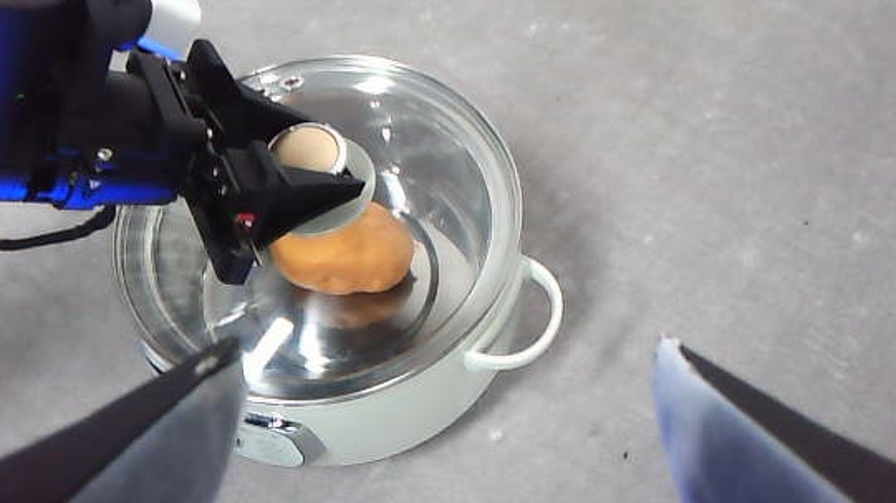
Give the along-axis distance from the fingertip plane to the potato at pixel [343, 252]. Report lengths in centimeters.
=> 30.9 centimeters.
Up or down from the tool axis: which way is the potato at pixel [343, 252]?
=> Down.
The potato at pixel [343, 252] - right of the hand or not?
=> No
